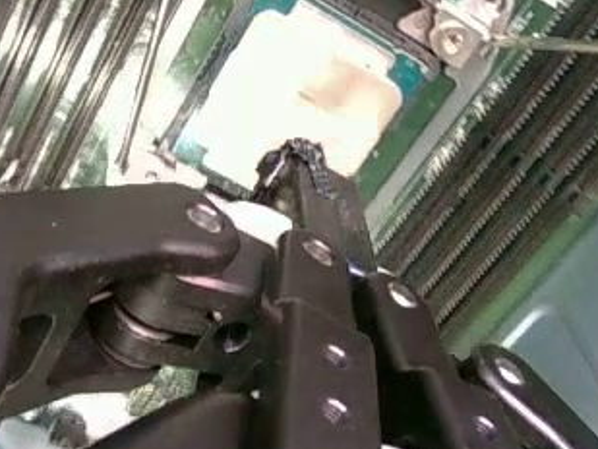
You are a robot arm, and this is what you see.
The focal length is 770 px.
Input: Need to know the nearer one: the surface at (461,422) or the cpu at pixel (302,89).
a: the surface at (461,422)
b: the cpu at pixel (302,89)
Output: a
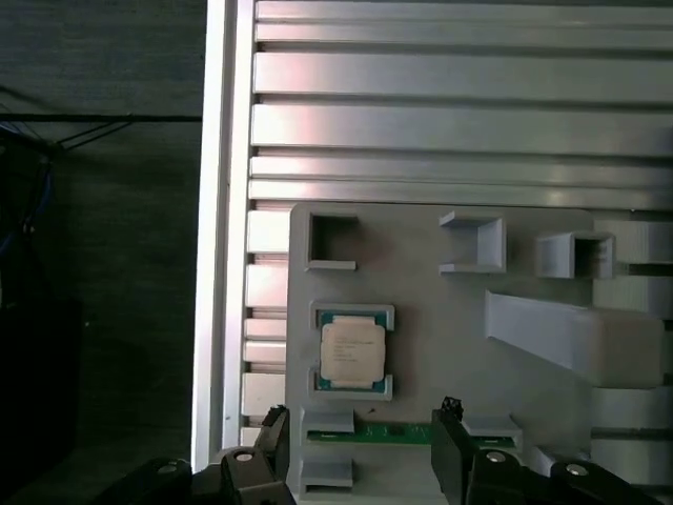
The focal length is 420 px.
Input: Need to know the nearer one: the surface at (114,303) or the cpu at pixel (352,350).
a: the cpu at pixel (352,350)
b: the surface at (114,303)
Output: a
